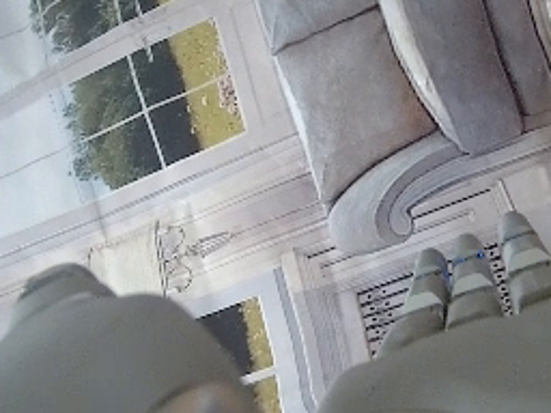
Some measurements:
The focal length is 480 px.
Operator: From the camera, how far is the surface at (x=498, y=72) (mm)?
Robot: 521 mm.
Operator: Quick one: depth of the surface at (x=457, y=155) (mm)?
Robot: 537 mm.
Operator: Verify: the surface at (x=46, y=115) has smaller depth from the camera than the surface at (x=470, y=80). True or false?
Robot: False.
Operator: Give me the range from the camera to the surface at (x=11, y=231). (Unit: mm)
Robot: 792 mm.
